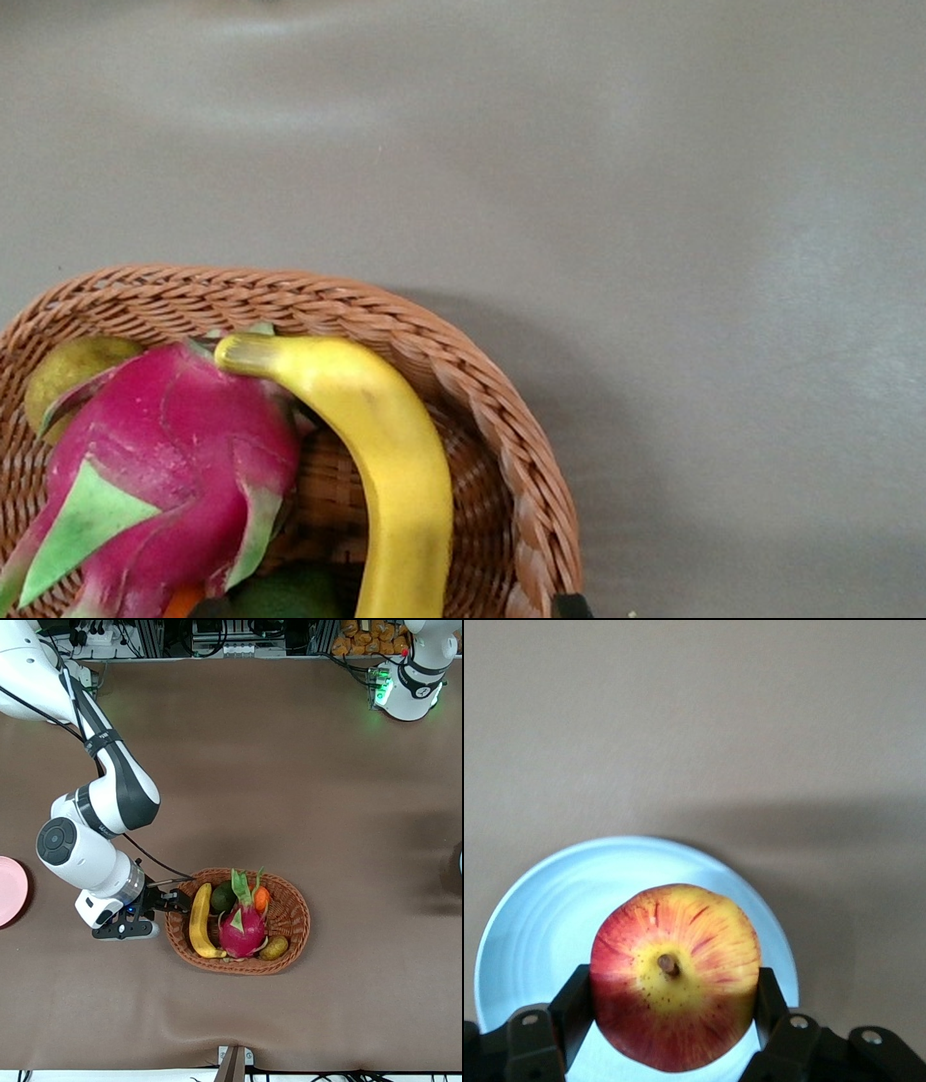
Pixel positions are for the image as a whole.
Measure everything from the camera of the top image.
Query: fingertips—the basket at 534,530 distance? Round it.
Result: Approximately 9 centimeters.
